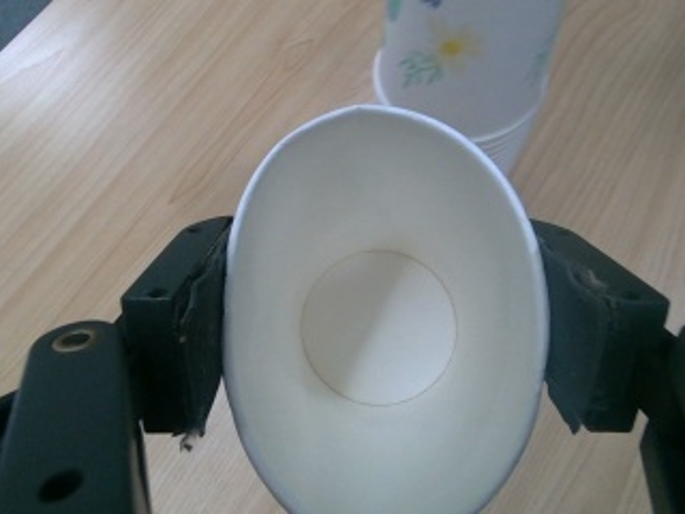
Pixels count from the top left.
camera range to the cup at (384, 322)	12.7 centimeters.
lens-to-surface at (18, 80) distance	35.4 centimeters.
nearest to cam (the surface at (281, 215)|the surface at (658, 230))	The surface at (281, 215).
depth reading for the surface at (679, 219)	26.5 centimeters.
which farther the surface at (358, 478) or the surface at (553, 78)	The surface at (553, 78).
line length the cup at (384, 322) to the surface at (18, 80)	37.7 centimeters.
